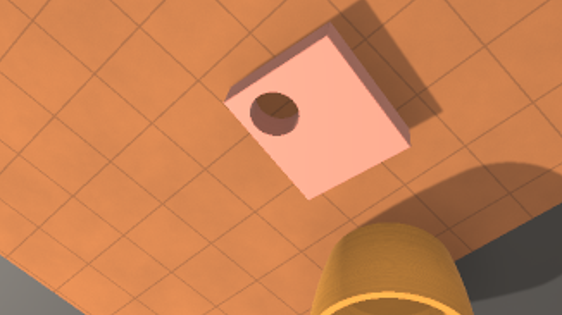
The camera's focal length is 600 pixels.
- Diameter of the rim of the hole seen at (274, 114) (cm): 2.9 centimetres
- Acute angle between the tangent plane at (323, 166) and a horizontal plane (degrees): 0 degrees
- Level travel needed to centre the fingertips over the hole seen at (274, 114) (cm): 8.6 centimetres
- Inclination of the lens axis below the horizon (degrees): 55 degrees
